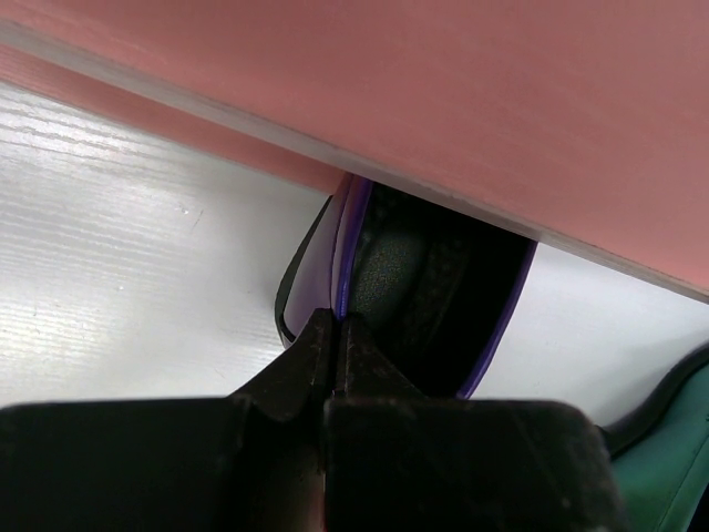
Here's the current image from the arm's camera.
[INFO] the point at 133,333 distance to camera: 234mm
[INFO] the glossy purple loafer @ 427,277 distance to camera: 167mm
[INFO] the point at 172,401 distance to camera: 34mm
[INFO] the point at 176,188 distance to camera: 226mm
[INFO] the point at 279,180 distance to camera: 236mm
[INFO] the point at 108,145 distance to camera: 213mm
